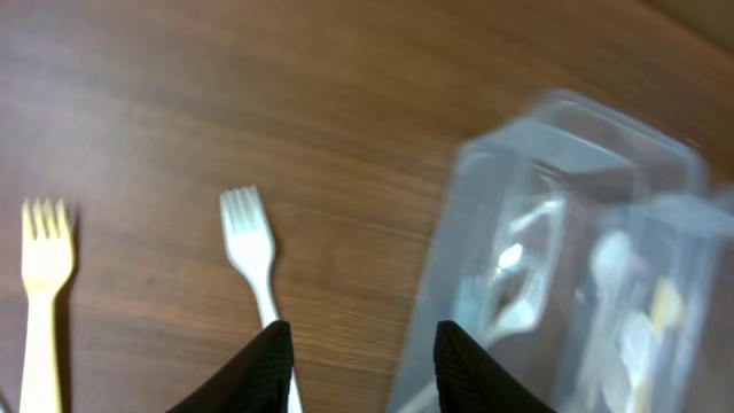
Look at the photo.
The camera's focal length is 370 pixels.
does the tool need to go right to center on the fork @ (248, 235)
no
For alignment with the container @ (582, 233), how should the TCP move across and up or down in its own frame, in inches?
Move 7.6 inches to the right and 3.7 inches down.
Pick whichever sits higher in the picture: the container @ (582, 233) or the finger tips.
The container @ (582, 233) is higher in the picture.
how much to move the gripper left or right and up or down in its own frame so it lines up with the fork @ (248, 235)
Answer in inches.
The in-plane displacement from the gripper axis to the fork @ (248, 235) amounts to 3.2 inches to the left and 2.3 inches down.
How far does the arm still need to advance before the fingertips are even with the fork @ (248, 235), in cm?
Close to 15.2 centimeters.
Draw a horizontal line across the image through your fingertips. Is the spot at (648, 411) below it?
Yes.
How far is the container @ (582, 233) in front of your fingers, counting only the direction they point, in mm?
219 millimeters more.
